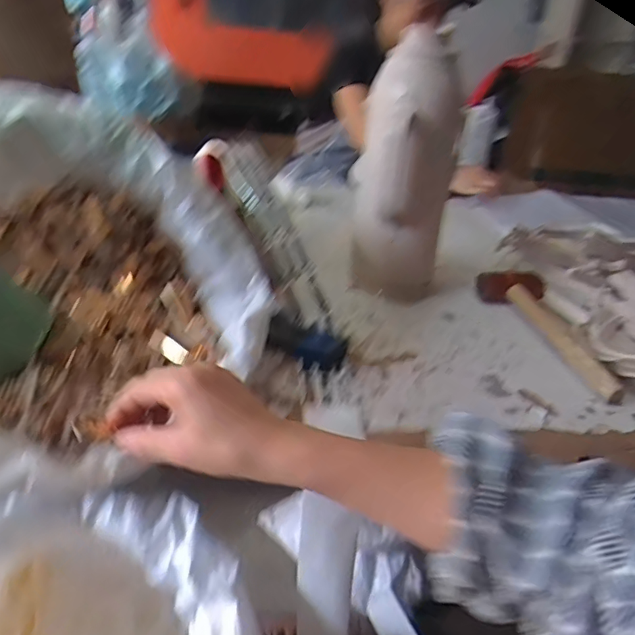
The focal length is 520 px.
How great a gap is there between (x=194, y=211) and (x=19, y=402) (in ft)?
0.75

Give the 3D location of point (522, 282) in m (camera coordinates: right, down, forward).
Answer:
(0.311, -0.053, 0.782)

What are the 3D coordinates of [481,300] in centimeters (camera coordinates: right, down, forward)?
(25.3, -2.6, 79.6)

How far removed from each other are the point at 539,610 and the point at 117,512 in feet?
1.21

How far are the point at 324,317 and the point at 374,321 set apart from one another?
103mm

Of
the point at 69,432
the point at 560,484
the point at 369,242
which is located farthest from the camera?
the point at 369,242

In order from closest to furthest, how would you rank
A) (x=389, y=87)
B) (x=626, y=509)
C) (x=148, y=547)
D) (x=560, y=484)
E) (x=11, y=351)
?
(x=626, y=509) → (x=560, y=484) → (x=11, y=351) → (x=148, y=547) → (x=389, y=87)

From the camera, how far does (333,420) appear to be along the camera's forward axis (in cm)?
52.3

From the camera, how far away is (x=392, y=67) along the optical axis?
0.67 meters

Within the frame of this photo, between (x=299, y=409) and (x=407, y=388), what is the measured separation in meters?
0.13

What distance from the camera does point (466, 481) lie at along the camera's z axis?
291 millimetres

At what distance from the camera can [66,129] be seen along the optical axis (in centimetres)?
47.2

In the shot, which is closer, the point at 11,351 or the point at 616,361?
the point at 11,351

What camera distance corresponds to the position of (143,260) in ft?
1.93

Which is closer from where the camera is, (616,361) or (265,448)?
(265,448)

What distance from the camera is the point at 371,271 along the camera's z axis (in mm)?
831

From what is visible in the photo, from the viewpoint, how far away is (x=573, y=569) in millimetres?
278

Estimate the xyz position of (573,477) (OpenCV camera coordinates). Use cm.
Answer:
(15.1, 9.4, 30.3)

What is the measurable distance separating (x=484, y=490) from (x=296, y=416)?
0.27m

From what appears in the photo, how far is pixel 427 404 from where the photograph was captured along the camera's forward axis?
548 millimetres

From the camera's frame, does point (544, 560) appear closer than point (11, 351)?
Yes

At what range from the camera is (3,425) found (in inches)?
14.74

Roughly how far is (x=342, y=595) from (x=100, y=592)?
0.26 metres
